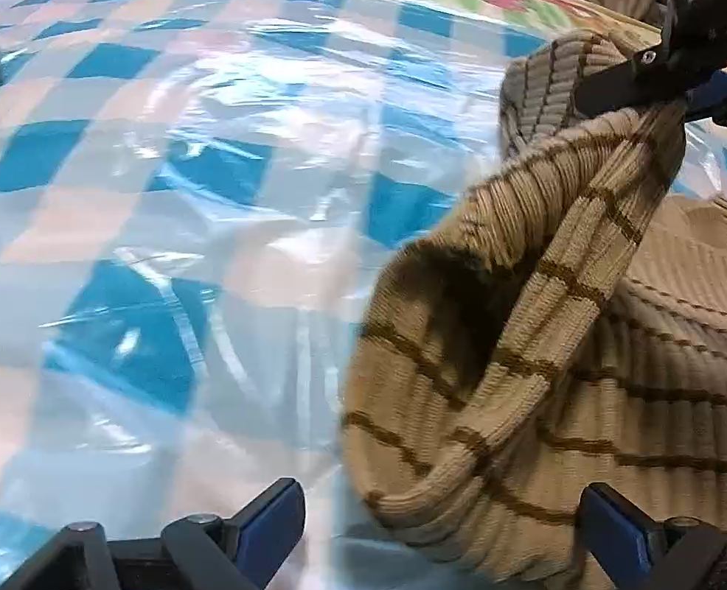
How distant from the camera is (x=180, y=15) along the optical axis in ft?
1.429

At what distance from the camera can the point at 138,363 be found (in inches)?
7.14

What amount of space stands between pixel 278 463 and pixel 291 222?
114 millimetres

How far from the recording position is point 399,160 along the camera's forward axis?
0.305 meters

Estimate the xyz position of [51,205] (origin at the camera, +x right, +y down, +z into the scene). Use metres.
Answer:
(-0.151, -0.047, 0.230)

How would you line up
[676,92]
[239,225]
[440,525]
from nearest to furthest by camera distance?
1. [440,525]
2. [676,92]
3. [239,225]

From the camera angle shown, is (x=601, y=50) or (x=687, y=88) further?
(x=601, y=50)

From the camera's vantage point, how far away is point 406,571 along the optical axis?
146 millimetres

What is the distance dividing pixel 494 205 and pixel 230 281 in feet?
0.367

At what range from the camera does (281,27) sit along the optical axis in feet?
1.419

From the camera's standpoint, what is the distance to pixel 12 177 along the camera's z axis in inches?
9.58

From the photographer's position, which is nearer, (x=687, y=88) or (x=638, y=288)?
(x=687, y=88)

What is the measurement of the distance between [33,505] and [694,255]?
0.352 meters

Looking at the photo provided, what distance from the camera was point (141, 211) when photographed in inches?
9.15

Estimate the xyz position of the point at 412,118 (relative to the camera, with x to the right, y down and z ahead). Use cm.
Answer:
(3.1, -12.3, 36.6)

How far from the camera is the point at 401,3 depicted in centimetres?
51.2

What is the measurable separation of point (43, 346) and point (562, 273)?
0.177 meters

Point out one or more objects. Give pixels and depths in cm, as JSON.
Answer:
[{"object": "blue-and-white checked plastic sheet", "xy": [158, 160], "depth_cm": 25.8}, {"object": "small tan ribbed sweater", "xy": [718, 396], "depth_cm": 19.0}]
